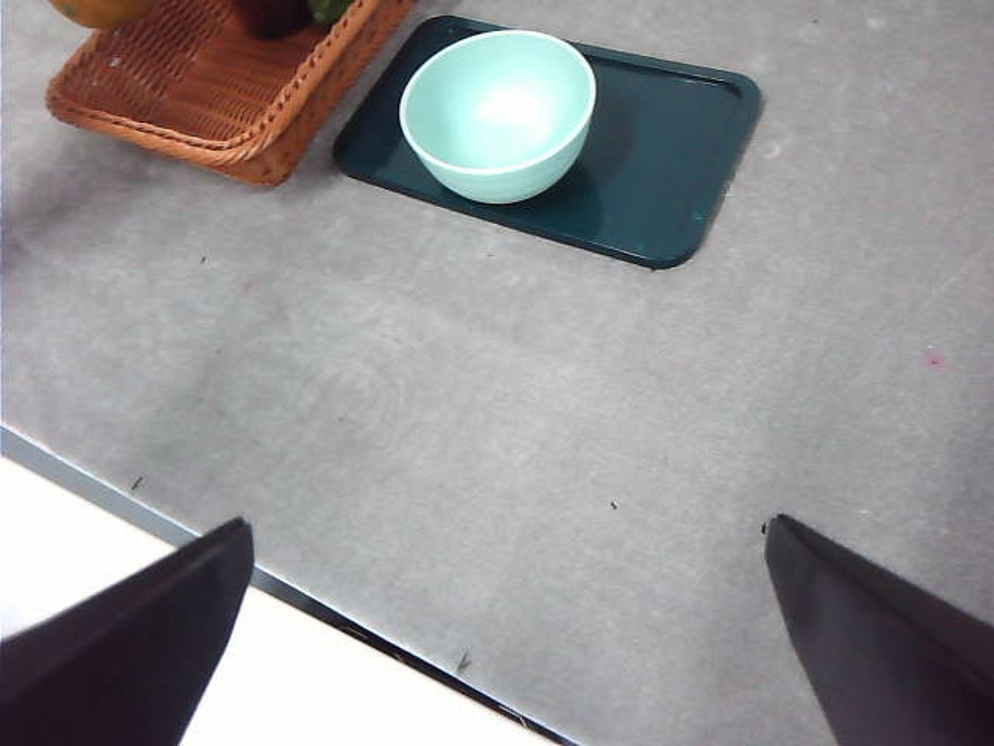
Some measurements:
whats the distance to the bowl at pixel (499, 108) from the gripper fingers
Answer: About 41.3 centimeters
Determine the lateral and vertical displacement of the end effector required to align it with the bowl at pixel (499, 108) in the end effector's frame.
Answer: Left 0.7 centimeters, up 6.6 centimeters
